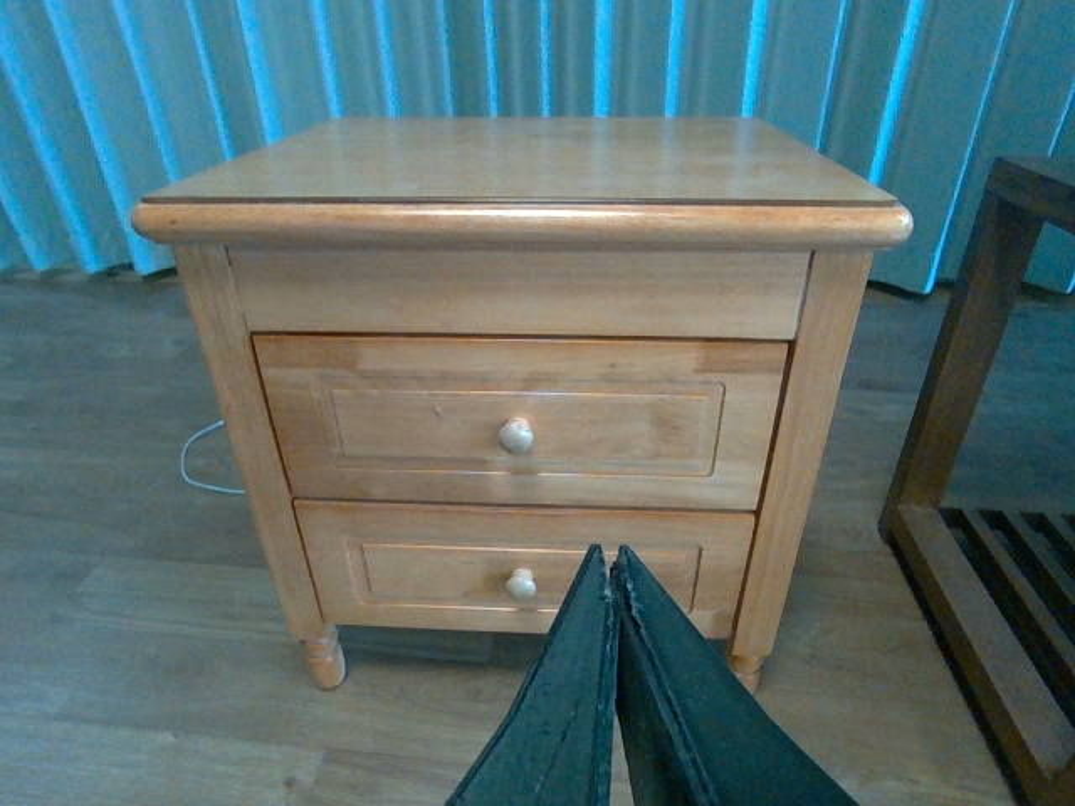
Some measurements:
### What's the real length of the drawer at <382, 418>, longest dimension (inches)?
I'd say 14.4 inches.

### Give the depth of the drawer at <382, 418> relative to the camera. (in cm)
The drawer at <382, 418> sits about 49.2 centimetres away.

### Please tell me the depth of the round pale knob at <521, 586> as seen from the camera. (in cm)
Depth: 55.5 centimetres.

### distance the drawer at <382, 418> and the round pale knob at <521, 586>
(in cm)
It's about 18.4 centimetres.

